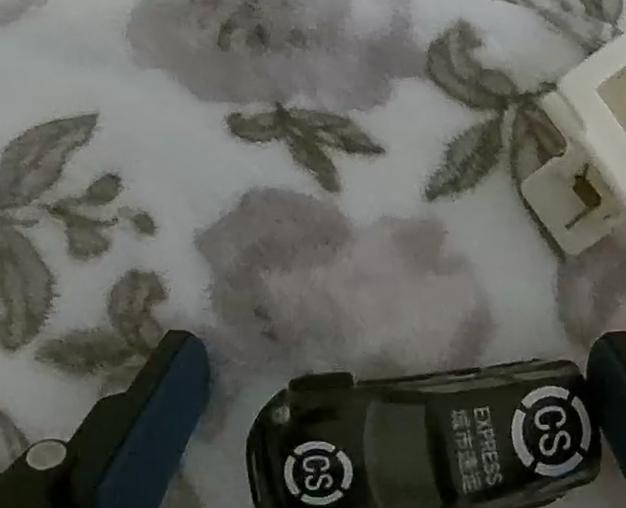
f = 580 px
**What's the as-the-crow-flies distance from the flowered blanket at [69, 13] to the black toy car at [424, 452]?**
14.1 centimeters

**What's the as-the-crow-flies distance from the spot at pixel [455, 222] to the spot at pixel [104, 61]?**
10.0 centimeters

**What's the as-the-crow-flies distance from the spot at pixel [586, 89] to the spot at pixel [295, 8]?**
7.8 centimeters

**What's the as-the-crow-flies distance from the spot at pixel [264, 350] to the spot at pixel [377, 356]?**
2.5 centimeters

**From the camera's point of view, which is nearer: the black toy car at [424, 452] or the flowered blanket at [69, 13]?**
the black toy car

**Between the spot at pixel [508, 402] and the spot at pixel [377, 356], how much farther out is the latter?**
2.9 centimeters

